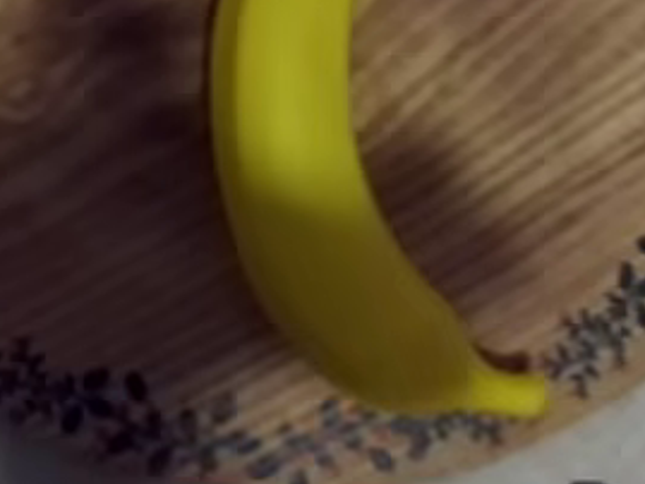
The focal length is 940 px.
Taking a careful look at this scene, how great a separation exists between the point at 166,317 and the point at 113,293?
0.046ft

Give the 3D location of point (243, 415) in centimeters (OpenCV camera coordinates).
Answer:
(-2.0, 4.3, 22.8)

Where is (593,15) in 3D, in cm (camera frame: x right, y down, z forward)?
(6.9, -5.9, 22.7)

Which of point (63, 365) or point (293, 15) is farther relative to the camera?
point (63, 365)

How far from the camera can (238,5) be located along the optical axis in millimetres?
190

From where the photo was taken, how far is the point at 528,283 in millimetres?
233

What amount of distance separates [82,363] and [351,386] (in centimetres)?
6.6

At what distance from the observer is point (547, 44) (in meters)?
0.227

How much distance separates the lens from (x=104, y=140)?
0.218m

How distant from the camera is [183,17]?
0.217 m

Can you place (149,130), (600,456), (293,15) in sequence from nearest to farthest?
(293,15) < (149,130) < (600,456)

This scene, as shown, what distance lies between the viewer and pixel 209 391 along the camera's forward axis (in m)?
0.227

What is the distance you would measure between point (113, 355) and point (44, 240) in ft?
0.108

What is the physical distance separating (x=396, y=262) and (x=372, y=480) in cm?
6.4

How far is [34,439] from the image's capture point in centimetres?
23.2

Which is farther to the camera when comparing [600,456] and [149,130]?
[600,456]

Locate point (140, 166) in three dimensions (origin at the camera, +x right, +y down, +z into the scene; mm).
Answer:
(-44, -18, 221)

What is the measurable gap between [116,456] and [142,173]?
0.071m

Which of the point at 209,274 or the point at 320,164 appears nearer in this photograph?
the point at 320,164

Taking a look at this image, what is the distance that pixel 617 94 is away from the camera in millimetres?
230

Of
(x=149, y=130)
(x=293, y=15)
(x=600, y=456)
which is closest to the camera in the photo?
(x=293, y=15)

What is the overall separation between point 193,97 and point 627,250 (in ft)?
0.381

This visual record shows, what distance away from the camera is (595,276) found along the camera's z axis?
0.233m
